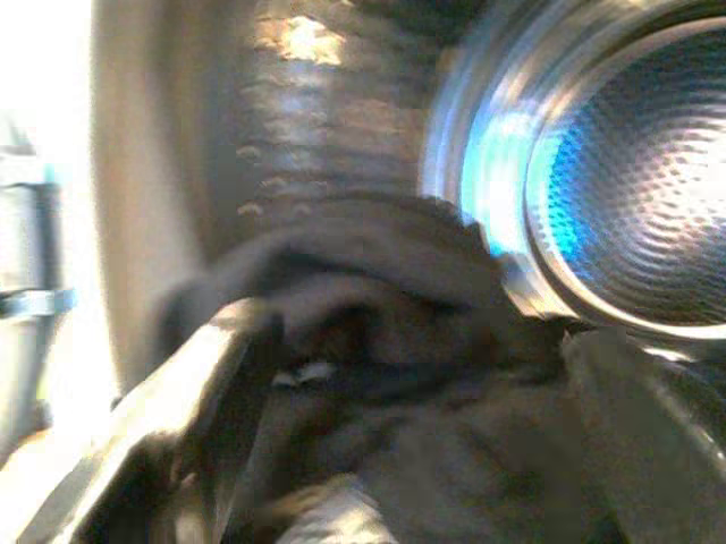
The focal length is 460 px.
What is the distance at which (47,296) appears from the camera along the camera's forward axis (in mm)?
299

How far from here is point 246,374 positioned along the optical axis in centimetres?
7.6

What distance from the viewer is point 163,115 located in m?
0.32

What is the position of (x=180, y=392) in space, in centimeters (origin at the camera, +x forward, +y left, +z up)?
(6.3, 2.5, -1.7)

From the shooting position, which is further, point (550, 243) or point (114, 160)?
point (550, 243)

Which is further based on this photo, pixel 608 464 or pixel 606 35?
pixel 606 35

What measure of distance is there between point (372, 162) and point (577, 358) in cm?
44.8

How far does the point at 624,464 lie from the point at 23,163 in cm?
34.3

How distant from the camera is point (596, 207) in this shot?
557 mm

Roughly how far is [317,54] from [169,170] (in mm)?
187

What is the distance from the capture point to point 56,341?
303 mm

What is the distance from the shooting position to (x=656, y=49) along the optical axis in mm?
500

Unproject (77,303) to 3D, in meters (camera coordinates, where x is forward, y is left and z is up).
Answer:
(0.304, 0.190, -0.024)

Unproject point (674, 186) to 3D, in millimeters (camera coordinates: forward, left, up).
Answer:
(507, -346, 89)

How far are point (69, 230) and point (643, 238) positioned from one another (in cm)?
56.7

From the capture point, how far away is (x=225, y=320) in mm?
79

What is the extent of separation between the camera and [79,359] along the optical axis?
0.31 metres

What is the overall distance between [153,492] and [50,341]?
306 mm

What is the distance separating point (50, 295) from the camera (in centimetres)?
29.9

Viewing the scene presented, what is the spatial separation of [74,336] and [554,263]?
0.53 m

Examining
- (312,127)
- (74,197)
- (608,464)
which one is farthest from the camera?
(312,127)

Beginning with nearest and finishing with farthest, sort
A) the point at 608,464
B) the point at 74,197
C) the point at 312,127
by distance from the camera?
the point at 608,464 < the point at 74,197 < the point at 312,127
